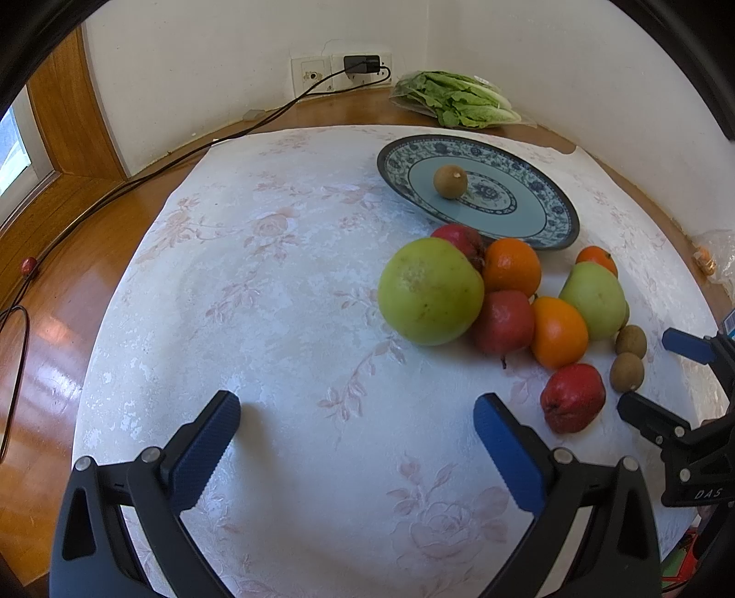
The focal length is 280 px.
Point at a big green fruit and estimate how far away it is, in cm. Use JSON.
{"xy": [430, 287], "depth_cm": 10.1}
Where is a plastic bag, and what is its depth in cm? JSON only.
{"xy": [463, 102], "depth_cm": 31.3}
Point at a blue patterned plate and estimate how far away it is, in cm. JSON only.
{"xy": [511, 198], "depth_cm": 20.2}
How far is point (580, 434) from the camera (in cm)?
10.0
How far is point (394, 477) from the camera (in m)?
0.10
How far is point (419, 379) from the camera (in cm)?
12.0
